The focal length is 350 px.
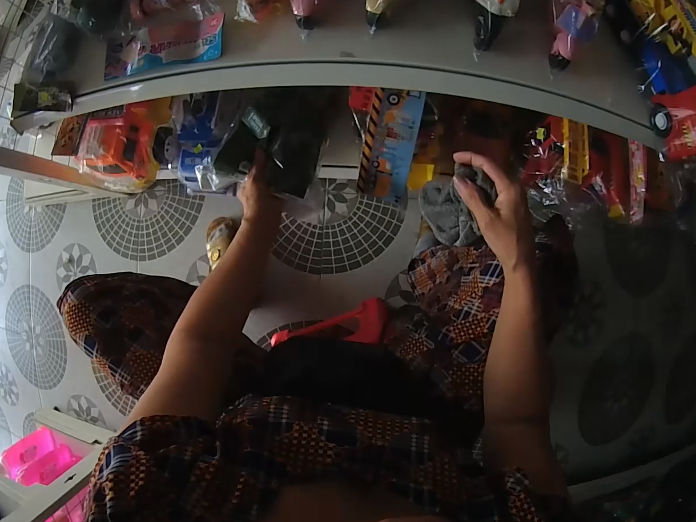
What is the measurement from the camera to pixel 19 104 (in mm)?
330

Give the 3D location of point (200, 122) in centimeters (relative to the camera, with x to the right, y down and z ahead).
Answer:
(-26.3, -25.9, 57.2)

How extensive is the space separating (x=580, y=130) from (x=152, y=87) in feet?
2.46

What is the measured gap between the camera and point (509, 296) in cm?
34.6

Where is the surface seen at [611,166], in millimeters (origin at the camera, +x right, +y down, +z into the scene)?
(534, -188, 538)

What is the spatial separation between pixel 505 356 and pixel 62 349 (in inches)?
45.59

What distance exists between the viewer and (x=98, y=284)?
0.40 meters

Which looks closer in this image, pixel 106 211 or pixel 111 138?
pixel 111 138

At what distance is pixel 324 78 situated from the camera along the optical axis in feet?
1.77

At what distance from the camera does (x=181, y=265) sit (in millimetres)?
808

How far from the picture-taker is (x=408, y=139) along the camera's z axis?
1.708 ft

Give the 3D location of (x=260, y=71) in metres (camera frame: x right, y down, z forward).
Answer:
(-0.131, -0.306, 0.495)

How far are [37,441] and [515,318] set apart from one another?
47.20 inches

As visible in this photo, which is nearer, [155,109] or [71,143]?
[71,143]

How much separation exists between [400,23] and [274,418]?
44.5 centimetres

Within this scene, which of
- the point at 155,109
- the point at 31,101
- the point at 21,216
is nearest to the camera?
the point at 31,101

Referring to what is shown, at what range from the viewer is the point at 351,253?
0.82m

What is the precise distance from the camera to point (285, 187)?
1.721ft

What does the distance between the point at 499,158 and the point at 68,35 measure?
0.81m

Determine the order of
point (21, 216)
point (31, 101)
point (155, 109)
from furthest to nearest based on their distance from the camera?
point (21, 216), point (155, 109), point (31, 101)

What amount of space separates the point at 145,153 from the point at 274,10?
16.03 inches

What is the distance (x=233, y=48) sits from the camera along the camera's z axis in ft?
1.15
